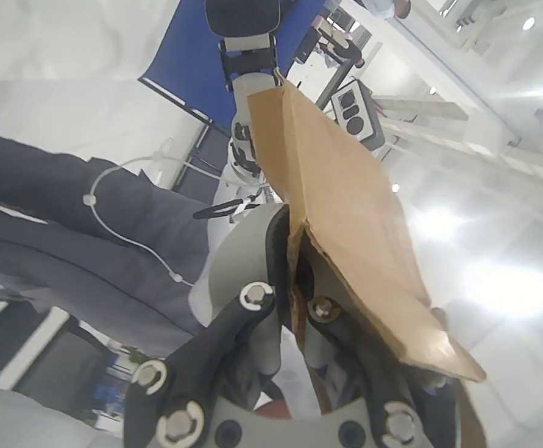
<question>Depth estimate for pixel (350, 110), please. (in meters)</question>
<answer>0.29</answer>
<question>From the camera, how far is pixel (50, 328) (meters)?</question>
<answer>1.51</answer>
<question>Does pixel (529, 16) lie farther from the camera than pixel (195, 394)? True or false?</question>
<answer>True.</answer>
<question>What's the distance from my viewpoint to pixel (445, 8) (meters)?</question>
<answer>5.08</answer>
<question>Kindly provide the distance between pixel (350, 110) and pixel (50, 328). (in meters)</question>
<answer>1.84</answer>
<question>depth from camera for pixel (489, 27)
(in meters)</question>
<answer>4.95</answer>
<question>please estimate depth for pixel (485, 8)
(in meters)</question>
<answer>4.73</answer>
